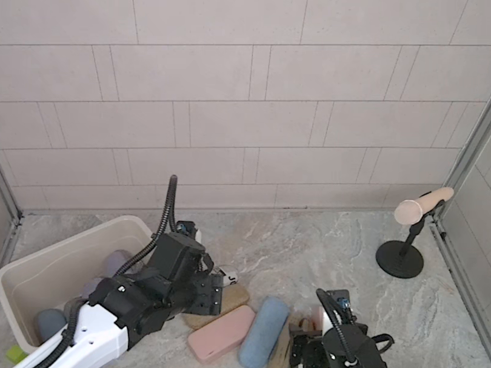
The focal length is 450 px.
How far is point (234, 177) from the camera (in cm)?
118.5
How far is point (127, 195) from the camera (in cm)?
122.5
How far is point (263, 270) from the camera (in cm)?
110.6
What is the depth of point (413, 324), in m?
1.004
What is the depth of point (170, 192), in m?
0.597
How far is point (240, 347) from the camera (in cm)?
92.7
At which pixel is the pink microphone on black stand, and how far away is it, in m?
(404, 260), 1.102 m
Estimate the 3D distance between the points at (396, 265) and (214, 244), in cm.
45.2
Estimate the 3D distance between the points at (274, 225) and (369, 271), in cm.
26.9
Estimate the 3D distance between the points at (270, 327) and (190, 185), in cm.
47.4
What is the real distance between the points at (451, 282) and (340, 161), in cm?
40.3
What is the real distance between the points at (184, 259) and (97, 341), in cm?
15.9
